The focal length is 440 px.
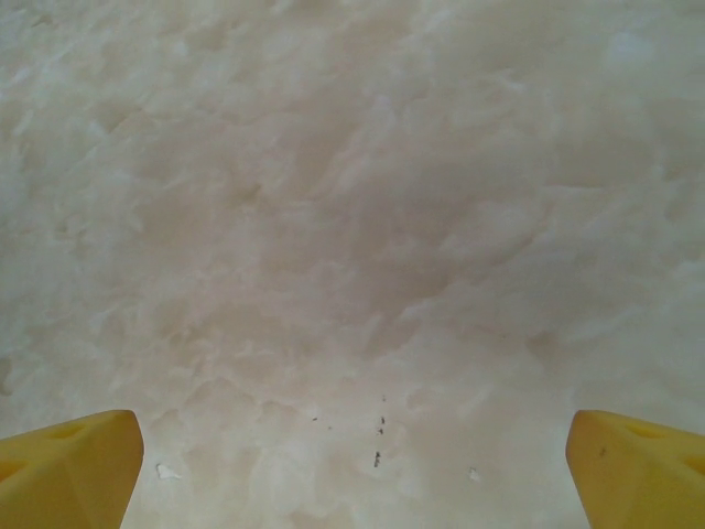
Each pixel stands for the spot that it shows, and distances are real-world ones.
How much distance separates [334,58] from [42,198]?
237 mm

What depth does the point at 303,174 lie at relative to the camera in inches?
9.32

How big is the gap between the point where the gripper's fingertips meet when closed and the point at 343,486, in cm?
11.0

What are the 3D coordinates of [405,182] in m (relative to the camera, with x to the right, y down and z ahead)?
(0.026, -0.043, 0.214)

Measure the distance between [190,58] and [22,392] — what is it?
24.4 cm

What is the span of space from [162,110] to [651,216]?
0.29 meters

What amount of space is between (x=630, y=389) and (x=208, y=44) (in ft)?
1.02

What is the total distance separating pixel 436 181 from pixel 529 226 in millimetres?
48

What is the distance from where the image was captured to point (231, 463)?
0.682 ft

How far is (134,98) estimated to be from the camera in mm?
306

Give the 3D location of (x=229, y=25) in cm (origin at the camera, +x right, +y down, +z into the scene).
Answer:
(-8.3, -16.4, 29.0)

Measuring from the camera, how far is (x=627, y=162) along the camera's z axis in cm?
17.9

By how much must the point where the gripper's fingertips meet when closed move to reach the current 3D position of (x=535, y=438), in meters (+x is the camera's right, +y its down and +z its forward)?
(0.070, 0.030, 0.072)

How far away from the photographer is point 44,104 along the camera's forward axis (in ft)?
1.14

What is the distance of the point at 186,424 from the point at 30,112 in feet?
0.99

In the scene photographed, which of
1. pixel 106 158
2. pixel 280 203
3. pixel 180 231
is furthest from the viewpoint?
pixel 106 158

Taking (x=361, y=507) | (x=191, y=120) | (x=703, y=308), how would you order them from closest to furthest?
(x=703, y=308) < (x=361, y=507) < (x=191, y=120)

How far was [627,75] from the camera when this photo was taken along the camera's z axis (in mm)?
189

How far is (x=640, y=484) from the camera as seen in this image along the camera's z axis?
0.07m

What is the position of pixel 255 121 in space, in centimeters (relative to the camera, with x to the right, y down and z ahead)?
(-5.9, -8.9, 26.0)

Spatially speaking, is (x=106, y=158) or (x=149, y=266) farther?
(x=106, y=158)

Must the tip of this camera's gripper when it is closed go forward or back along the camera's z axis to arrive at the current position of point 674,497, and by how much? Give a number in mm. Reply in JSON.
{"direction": "back", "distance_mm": 28}

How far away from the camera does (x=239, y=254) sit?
0.24 metres

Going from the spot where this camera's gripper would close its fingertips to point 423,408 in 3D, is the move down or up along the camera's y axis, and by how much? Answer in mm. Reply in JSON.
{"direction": "down", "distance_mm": 24}

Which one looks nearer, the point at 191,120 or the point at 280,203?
the point at 280,203

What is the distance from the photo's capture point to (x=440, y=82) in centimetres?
22.1

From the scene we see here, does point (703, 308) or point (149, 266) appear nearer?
point (703, 308)
